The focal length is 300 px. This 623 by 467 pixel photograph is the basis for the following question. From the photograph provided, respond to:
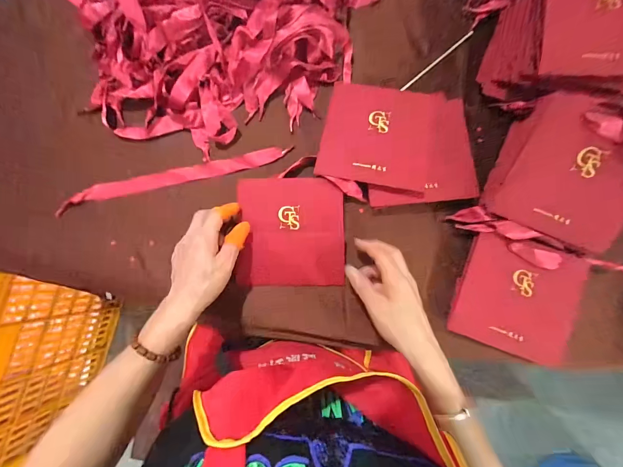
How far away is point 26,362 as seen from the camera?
0.62 metres

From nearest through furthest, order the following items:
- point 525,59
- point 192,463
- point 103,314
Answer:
point 192,463 → point 525,59 → point 103,314

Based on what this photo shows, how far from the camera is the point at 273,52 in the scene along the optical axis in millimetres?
390

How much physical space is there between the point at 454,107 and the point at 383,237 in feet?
0.67

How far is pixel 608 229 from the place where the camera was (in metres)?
0.36

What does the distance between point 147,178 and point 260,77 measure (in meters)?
0.21

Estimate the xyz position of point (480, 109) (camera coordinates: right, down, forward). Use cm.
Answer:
(24.3, -17.9, 43.0)

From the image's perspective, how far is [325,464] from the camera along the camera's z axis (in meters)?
0.20

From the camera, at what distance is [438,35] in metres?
0.44

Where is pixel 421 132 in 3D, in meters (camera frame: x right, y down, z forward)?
(0.143, -0.131, 0.388)

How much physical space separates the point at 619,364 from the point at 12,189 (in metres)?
0.95

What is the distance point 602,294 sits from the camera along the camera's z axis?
395mm

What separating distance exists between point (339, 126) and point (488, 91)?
0.22 meters

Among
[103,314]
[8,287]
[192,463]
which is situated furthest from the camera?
[103,314]

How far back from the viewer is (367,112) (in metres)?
0.40

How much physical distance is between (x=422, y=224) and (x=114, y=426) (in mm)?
392

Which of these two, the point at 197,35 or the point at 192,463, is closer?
the point at 192,463

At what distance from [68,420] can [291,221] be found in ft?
0.96

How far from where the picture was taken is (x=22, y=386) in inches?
24.68

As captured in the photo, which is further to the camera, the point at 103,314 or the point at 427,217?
the point at 103,314

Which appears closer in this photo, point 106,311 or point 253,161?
point 253,161

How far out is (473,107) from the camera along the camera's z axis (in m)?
0.43

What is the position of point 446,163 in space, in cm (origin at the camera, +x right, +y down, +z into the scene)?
(17.4, -9.0, 38.3)
